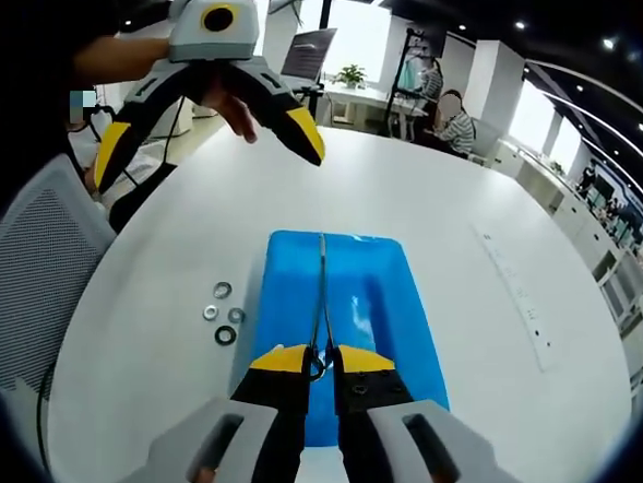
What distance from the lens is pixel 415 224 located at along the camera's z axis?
338 millimetres

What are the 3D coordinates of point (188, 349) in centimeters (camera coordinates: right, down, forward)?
(-11.4, 9.2, 15.8)

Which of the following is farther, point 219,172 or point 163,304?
point 219,172

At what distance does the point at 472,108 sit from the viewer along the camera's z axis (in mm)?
2854

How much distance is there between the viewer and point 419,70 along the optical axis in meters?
1.330

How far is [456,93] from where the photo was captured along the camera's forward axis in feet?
4.854

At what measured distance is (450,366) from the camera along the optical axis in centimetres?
17.4

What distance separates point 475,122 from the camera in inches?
65.89

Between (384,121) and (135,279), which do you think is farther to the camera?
(384,121)

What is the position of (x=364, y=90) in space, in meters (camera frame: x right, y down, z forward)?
(0.532, -1.916, 2.435)

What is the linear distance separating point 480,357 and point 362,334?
139mm

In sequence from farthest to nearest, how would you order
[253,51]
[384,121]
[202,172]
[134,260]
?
[384,121], [202,172], [134,260], [253,51]

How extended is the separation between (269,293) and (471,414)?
22.1 cm

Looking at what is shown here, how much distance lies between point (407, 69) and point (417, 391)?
6.512 feet

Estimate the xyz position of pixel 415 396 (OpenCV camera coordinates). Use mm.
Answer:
(69, 115, 133)

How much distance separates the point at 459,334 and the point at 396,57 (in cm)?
435.8

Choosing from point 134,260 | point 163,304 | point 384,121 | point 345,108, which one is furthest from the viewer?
point 345,108

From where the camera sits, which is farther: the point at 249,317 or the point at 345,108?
the point at 345,108

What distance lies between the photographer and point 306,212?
0.320m

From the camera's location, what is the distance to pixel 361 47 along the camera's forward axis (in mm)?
2838

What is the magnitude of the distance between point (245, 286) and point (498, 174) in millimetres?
1009

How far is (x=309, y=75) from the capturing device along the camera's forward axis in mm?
677

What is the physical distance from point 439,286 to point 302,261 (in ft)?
0.546
